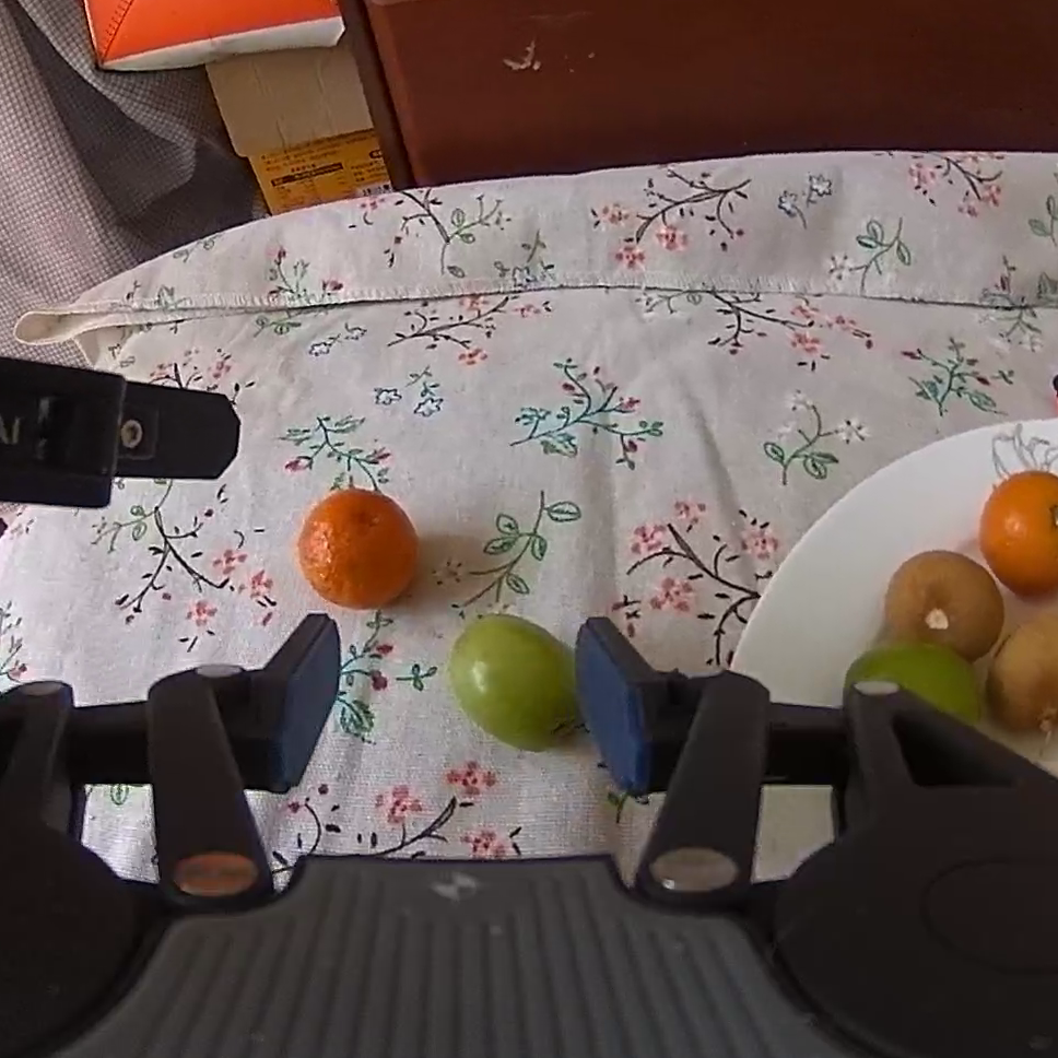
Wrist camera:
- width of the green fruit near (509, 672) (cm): 3.5
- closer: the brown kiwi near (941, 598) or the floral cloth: brown kiwi
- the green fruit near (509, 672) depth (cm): 17.9
